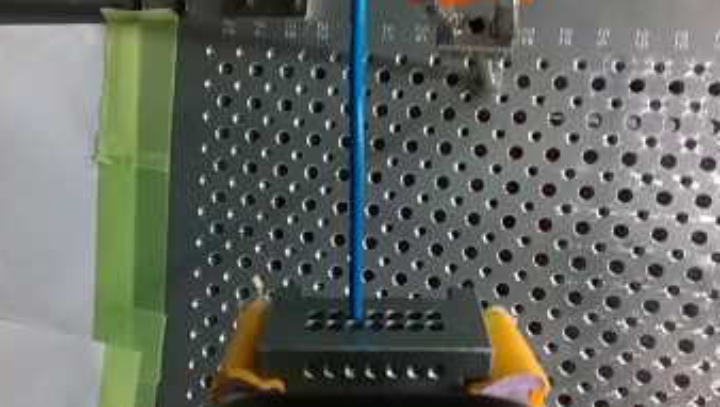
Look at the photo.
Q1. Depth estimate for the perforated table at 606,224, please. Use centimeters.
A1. 35.7

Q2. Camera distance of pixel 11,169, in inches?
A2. 17.5

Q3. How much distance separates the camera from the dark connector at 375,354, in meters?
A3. 0.104

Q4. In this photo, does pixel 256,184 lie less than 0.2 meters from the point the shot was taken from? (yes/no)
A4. no

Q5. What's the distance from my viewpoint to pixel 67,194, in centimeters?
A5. 43.3

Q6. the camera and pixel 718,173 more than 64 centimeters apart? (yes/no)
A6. no

